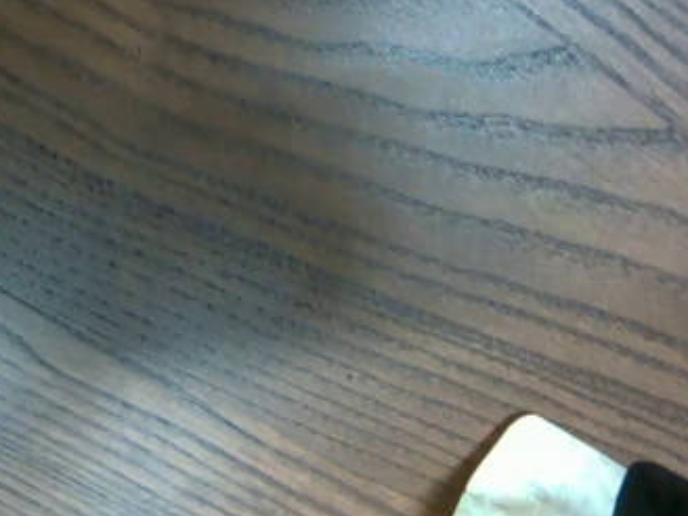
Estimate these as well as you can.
**Question:** depth of the spot at (187, 366)
No need to be exact.
**Answer:** Its depth is about 180 millimetres.

**Question:** Depth-wise, which is further back, the spot at (185, 135) or the spot at (460, 382)?
**Answer:** The spot at (460, 382).

**Question:** Is the camera closer to the spot at (554, 447) than to the spot at (231, 277)? Reply YES or NO.
**Answer:** NO

